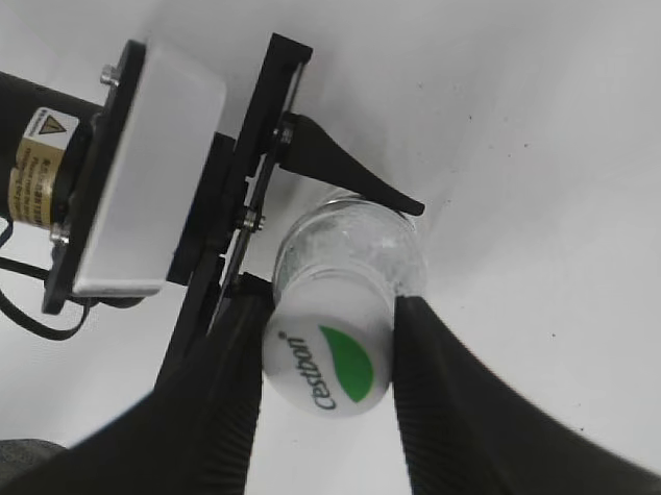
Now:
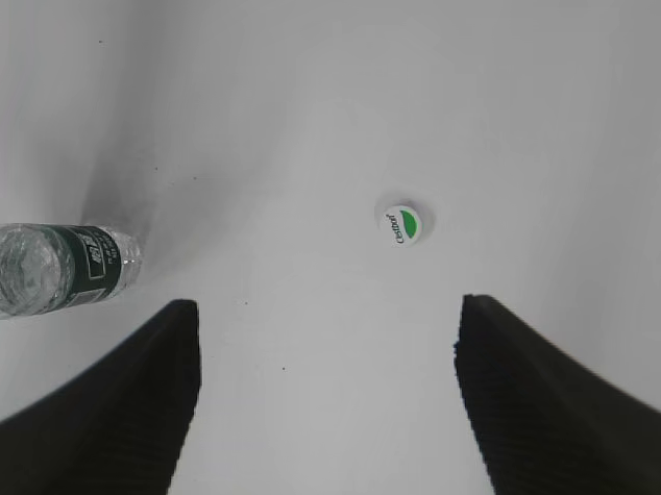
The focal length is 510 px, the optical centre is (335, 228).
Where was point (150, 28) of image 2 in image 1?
out of view
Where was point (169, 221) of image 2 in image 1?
[456, 218]
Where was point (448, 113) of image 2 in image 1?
out of view
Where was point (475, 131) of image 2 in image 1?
out of view
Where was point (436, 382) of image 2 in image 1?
out of view
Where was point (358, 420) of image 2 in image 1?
out of view
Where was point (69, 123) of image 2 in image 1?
[342, 40]
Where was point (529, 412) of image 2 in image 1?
on the gripper
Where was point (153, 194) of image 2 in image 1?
[444, 175]
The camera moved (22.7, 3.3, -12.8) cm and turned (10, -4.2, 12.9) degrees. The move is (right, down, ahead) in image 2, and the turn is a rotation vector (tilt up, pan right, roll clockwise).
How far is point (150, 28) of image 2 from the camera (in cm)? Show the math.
Same point in image 1: out of view, so can't triangulate
Estimated depth ≈ 41.4 cm
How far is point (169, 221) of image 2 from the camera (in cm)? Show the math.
Same point in image 1: (456, 218)
Lens distortion: small
Without the rotation = (456, 218) rotated by (-10, 4.2, -12.9) degrees = (502, 276)
Disparity in x = 502 - 169 = 333 px
Pixels from centre = 502 - 335 = 167 px
Depth = (focal length * move right - pixels from centre * move ahead) / disparity = (510 * 22.7 - 167 * (-12.8)) / 333 = (11577 - (-2137.6)) / 333 = 13714.6 / 333 = 41.2 cm
